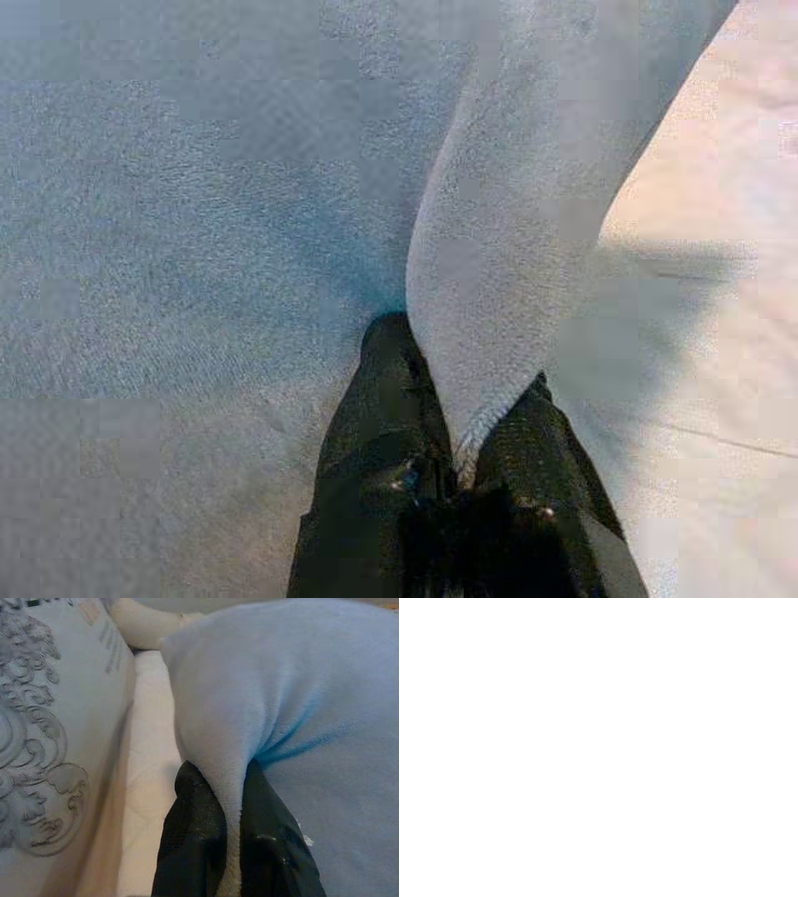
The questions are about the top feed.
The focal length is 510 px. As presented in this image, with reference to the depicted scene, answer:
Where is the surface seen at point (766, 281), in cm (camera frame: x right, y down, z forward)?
(22.5, -0.9, 30.7)

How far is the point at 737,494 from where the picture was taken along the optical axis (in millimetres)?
233

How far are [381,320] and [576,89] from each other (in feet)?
0.179

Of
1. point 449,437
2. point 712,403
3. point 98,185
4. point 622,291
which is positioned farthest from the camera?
point 622,291

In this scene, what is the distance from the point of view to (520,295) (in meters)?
0.071

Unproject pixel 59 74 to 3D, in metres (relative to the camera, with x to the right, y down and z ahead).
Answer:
(-0.058, -0.038, 0.086)

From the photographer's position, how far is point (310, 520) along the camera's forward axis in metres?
0.062

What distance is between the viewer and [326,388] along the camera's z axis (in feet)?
0.297

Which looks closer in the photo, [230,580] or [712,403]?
[230,580]

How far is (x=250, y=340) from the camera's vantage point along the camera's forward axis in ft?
0.293

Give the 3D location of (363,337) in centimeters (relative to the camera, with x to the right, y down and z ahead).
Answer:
(-0.6, 0.7, 9.0)

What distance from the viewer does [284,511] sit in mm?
74

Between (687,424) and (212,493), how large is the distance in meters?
0.261

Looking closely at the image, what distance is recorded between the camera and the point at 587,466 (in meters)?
0.065

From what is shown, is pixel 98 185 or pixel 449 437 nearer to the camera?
pixel 449 437

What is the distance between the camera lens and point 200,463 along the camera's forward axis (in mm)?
78

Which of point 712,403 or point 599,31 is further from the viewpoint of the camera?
point 712,403

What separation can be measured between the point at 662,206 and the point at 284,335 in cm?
37.3

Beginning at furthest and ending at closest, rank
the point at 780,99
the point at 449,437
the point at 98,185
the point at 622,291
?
the point at 780,99 > the point at 622,291 > the point at 98,185 > the point at 449,437

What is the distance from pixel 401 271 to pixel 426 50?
39mm

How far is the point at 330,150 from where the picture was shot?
0.091m

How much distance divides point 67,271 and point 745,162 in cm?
45.8
